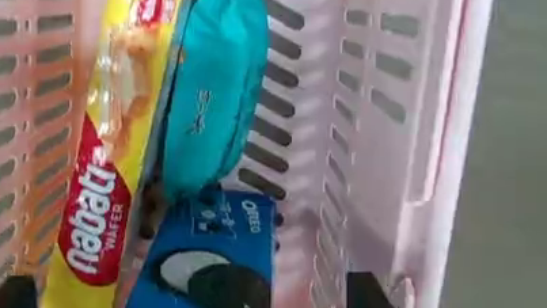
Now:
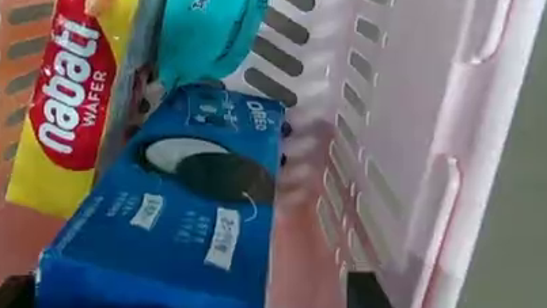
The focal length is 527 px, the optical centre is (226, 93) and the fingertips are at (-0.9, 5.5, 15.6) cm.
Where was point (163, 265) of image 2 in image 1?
out of view
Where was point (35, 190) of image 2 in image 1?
[67, 305]
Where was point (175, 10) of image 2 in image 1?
[176, 133]
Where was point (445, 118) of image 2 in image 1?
[401, 245]
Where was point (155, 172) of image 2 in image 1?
[170, 292]
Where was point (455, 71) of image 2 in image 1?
[404, 208]
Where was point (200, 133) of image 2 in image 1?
[204, 244]
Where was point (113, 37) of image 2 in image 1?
[127, 176]
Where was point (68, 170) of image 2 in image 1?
[94, 286]
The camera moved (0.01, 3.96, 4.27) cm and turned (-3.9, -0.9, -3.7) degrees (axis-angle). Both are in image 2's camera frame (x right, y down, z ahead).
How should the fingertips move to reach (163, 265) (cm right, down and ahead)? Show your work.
Match in image 1: out of view, so can't triangulate
Depth by eye ≈ 13.6 cm
Right of the camera = (x - centre x) * depth / focal length = (163 - 226) * 13.6 / 527 = -1.6 cm
Down from the camera = (y - centre y) * depth / focal length = (265 - 93) * 13.6 / 527 = 4.4 cm
From the fingertips = (right, down, depth) - fingertips = (-1.6, 4.4, 13.6) - (-0.9, 5.5, 15.6) = (-0.7, -1.1, -2.0) cm
Between the fingers? maybe
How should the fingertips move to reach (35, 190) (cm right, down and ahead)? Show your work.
Match in image 1: (67, 305)
Lens distortion: small
Corrected for the turn = (67, 305) rotated by (3.9, 0.9, 3.7) degrees = (68, 253)
Parallax in y = 253 - 190 = 63 px
Pixels from centre = 253 - 93 = 160 px
Depth = (focal length * move down - pixels from centre * move ahead) / parallax = (527 * 3.96 - 160 * 4.27) / 63 = (2086.92 - 683.2) / 63 = 1403.72 / 63 = 22.3 cm
Right of the camera = (x - centre x) * depth / focal length = (35 - 226) * 22.3 / 527 = -8.1 cm
Down from the camera = (y - centre y) * depth / focal length = (190 - 93) * 22.3 / 527 = 4.1 cm
From the fingertips = (right, down, depth) - fingertips = (-8.1, 4.1, 22.3) - (-0.9, 5.5, 15.6) = (-7.2, -1.4, 6.7) cm
Between the fingers? no
